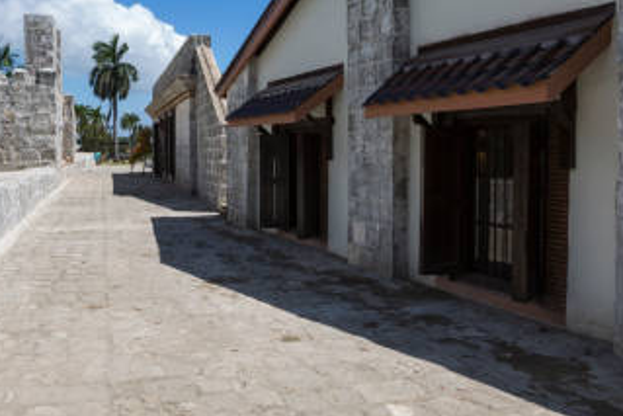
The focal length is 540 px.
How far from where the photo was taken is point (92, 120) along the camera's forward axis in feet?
189

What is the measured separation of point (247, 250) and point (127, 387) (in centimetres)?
519

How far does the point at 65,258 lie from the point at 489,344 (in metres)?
5.56

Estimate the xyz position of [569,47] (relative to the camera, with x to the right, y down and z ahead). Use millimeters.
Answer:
(1974, -1282, 4574)

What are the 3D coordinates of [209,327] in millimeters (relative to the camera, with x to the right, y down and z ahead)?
(-941, 1068, 4853)

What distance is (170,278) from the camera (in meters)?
6.59

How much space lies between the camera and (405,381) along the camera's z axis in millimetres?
3952

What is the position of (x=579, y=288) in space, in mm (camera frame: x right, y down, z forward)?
(2212, 653, 5178)

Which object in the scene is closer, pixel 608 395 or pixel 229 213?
pixel 608 395

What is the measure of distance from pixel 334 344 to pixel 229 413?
147 centimetres

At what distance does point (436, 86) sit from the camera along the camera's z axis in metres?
5.57

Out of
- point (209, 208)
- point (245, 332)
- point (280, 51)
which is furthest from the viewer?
point (209, 208)

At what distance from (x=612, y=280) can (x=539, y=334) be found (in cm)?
72

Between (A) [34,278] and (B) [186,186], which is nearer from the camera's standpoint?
(A) [34,278]

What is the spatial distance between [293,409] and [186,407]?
0.66 metres

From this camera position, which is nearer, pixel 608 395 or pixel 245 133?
pixel 608 395

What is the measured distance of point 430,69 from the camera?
6.07m

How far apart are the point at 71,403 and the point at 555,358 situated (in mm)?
3540

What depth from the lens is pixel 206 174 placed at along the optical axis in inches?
599

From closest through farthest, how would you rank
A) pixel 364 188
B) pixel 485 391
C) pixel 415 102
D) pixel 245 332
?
pixel 485 391 < pixel 245 332 < pixel 415 102 < pixel 364 188

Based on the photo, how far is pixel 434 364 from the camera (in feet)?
14.1

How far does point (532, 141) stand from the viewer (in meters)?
5.65

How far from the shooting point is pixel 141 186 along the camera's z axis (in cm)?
2003
